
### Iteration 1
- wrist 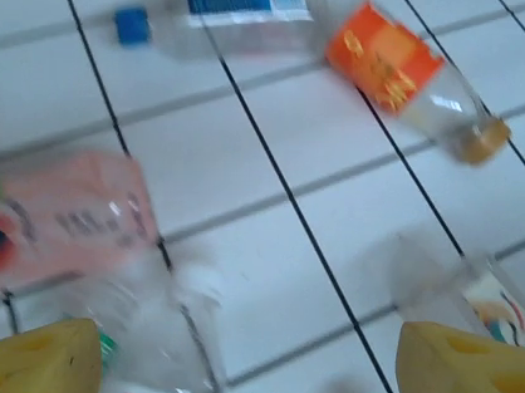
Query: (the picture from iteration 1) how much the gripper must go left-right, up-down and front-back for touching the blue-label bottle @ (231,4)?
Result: 0.01 meters to the left, 0.01 meters up, 0.31 meters forward
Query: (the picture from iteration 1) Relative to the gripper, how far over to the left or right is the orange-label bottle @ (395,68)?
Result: 0.11 meters to the right

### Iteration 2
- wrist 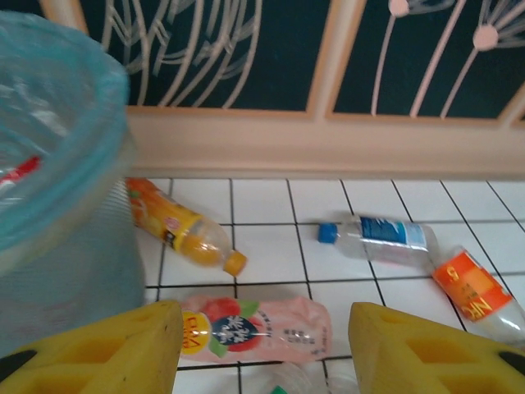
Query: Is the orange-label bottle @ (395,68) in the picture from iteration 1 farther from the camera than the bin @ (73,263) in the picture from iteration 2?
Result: yes
